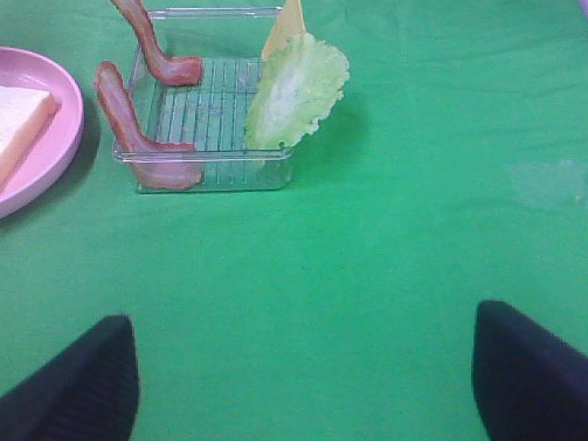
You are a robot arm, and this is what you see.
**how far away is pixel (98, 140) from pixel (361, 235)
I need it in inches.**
Around 9.2 in.

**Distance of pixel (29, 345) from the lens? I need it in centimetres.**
Around 37.7 cm.

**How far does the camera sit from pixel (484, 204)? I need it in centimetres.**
Roughly 45.1 cm.

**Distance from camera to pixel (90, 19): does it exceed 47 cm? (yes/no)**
Yes

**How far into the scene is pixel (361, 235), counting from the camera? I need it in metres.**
0.431 m.

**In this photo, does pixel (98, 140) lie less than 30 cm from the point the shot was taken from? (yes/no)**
No

